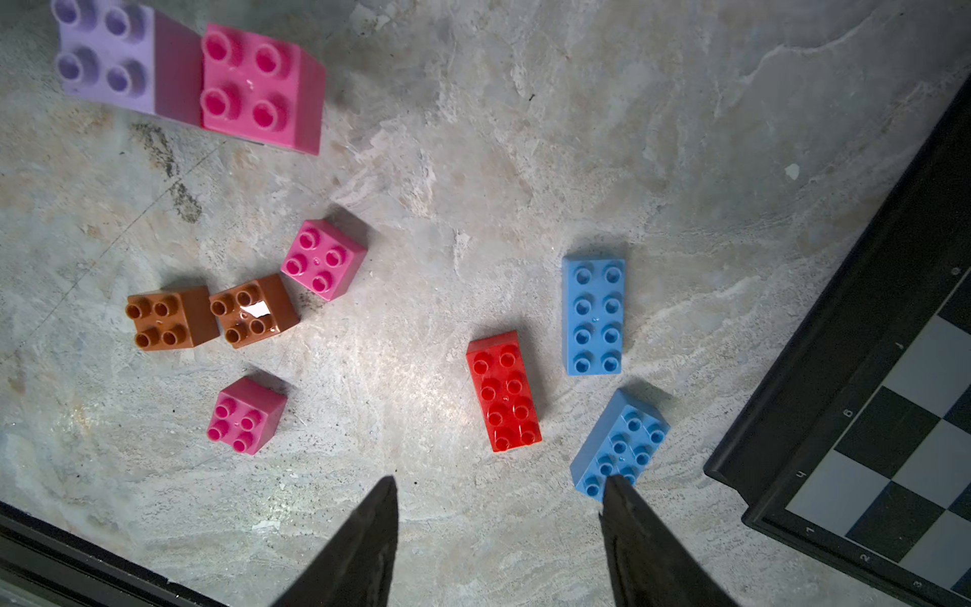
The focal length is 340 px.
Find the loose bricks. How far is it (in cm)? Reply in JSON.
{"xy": [503, 391], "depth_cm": 20.2}
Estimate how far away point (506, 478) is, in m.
0.24
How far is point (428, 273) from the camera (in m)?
0.20
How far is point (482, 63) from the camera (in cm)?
17.9
